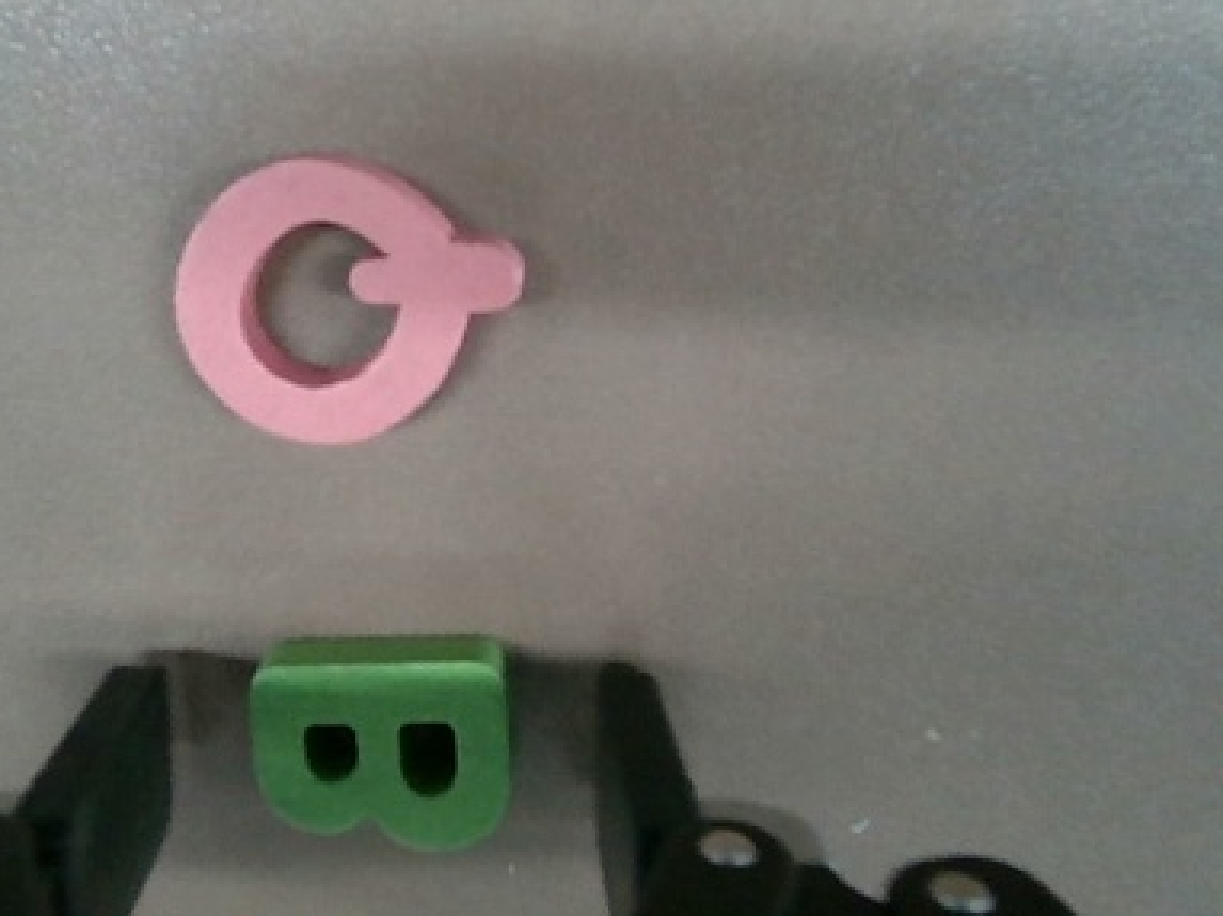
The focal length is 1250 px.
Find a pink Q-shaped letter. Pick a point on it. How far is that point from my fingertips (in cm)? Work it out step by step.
Where the fingertips would meet: at (377, 777), depth ≈ 16.4 cm
Pink Q-shaped letter: at (440, 277), depth ≈ 13.8 cm
Ahead = object depth - fingertip depth = 13.8 - 16.4 = -2.6 cm
Right of the fingertips ≈ 0.9 cm
Down from the fingertips ≈ -6.6 cm
Total distance = sqrt(ahead^2 + right^2 + down^2) = sqrt((-2.6)^2 + 0.9^2 + (-6.6)^2) = 7.2 cm
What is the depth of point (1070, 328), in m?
0.144
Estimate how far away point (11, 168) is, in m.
0.146
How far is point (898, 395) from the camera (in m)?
0.146
